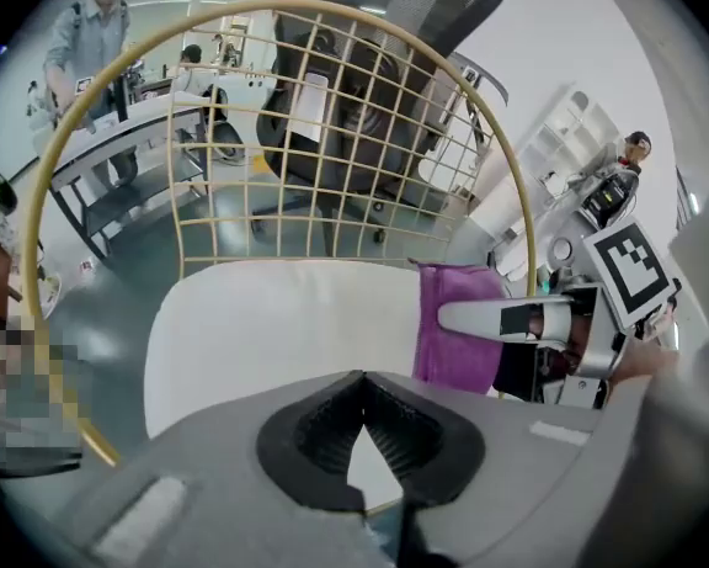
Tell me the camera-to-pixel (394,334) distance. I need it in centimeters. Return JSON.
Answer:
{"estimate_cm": 22.5}
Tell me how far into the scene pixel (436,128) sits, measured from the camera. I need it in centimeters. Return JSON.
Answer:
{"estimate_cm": 43.9}
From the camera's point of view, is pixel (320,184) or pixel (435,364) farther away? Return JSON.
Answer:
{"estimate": "pixel (320,184)"}
